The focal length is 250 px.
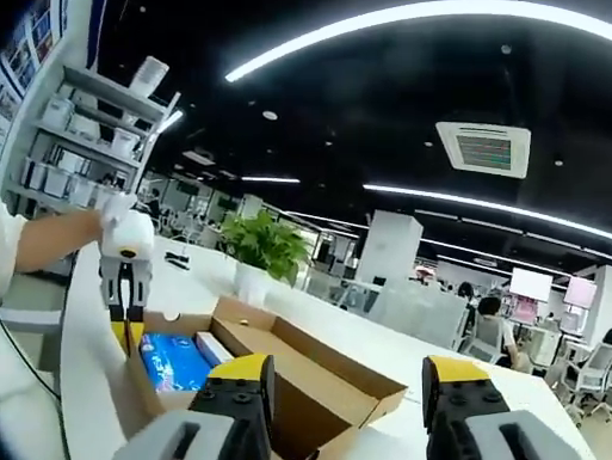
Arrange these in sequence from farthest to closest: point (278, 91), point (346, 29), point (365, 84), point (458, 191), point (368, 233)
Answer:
point (368, 233) → point (458, 191) → point (278, 91) → point (365, 84) → point (346, 29)

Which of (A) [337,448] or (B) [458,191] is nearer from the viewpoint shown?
(A) [337,448]

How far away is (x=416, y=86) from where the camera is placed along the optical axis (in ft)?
6.082

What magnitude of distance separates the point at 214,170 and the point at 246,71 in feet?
10.606

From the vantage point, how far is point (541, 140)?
1.477 meters

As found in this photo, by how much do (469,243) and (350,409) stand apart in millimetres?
4850

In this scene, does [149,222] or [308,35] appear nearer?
[149,222]

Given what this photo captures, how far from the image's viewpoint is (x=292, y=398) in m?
0.241

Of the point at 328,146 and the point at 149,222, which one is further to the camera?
the point at 328,146

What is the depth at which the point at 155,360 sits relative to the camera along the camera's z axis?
239mm

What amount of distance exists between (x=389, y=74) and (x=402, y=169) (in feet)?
5.573

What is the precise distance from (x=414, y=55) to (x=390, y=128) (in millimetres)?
1117

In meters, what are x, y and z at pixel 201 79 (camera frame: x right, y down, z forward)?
(-1.477, -2.013, 2.734)

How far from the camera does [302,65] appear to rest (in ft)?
7.059

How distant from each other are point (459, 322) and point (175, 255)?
144.9cm

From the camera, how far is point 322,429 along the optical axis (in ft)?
0.671

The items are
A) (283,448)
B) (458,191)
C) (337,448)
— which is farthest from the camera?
(458,191)

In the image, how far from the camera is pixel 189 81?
2812 mm

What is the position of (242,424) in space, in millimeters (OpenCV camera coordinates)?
(-21, 57, 57)

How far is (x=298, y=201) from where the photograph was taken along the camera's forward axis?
5.041 m

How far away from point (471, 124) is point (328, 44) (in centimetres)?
146.3

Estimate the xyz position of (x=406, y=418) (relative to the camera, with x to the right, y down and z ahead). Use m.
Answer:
(0.169, 0.340, 0.332)

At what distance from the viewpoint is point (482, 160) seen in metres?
2.105
